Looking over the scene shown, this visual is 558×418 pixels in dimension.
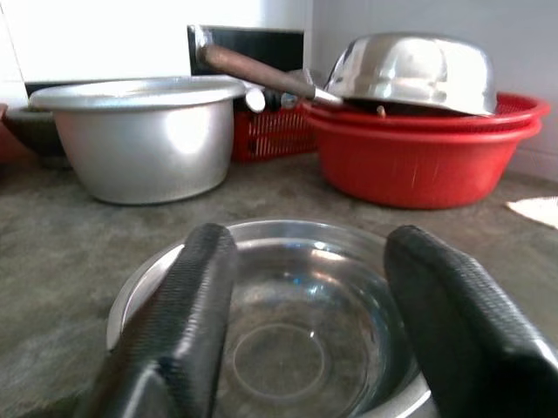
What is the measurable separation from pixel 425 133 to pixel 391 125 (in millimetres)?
32

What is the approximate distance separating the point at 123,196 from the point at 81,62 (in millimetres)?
362

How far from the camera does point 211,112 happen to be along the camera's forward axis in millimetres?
378

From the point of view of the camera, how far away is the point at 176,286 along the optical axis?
0.07 meters

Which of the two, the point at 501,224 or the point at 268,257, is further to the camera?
the point at 501,224

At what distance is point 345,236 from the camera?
0.23 metres

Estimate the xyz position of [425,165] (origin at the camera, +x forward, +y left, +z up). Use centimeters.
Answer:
(34.9, -14.6, 3.9)

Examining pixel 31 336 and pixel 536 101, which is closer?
pixel 31 336

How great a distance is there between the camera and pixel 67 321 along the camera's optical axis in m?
0.23

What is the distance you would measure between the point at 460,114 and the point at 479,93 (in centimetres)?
3.8

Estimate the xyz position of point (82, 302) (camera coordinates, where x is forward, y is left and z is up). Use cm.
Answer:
(24.7, 13.7, -6.8)

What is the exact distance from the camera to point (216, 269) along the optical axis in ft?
0.25

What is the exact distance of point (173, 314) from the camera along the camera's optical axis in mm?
61

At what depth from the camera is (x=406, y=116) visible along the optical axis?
34.0 centimetres

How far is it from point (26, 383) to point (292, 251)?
162 millimetres

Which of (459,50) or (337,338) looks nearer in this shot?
(337,338)

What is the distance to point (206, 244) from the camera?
0.08 meters
